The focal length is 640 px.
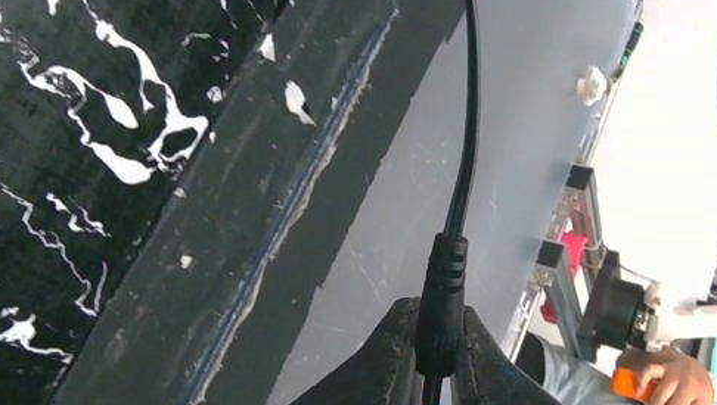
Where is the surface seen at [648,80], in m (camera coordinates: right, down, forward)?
(1.227, -0.521, 2.587)

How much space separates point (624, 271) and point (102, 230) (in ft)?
3.111

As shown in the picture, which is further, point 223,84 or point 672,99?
point 672,99

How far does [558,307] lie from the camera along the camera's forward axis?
0.841m

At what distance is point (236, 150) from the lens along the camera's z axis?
11.19 inches

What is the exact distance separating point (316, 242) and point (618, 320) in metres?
0.751

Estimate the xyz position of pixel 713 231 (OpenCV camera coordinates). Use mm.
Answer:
(1335, 107, 2240)

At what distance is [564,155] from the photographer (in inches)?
28.62

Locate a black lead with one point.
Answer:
[443,276]

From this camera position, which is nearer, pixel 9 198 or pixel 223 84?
pixel 9 198

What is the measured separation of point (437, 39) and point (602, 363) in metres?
0.837

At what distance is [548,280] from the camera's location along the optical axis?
2.439ft

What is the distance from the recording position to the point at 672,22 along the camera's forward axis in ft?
8.717

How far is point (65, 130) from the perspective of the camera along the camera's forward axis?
217mm

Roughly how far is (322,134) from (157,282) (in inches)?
4.42

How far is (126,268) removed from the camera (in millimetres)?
250

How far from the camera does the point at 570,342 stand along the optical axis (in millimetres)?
963
